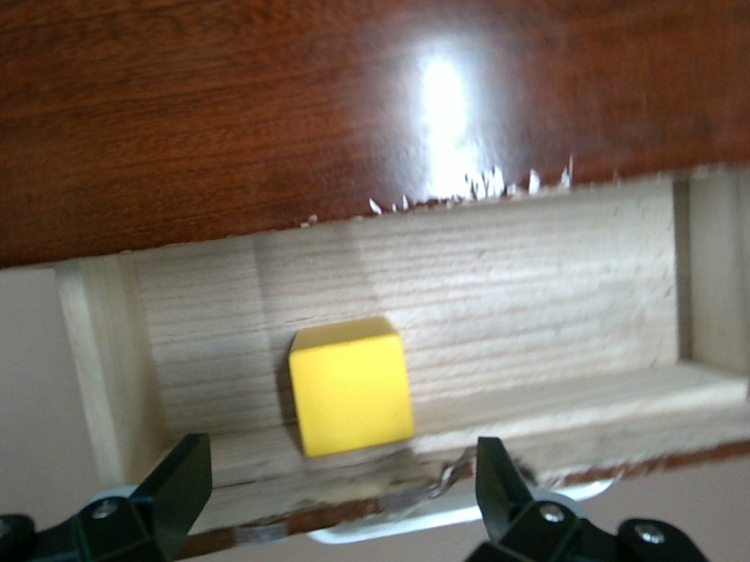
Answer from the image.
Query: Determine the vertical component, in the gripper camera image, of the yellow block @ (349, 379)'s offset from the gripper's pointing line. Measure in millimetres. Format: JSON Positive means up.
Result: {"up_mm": 13}
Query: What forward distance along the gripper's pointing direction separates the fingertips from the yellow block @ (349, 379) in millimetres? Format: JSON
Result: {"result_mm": 37}
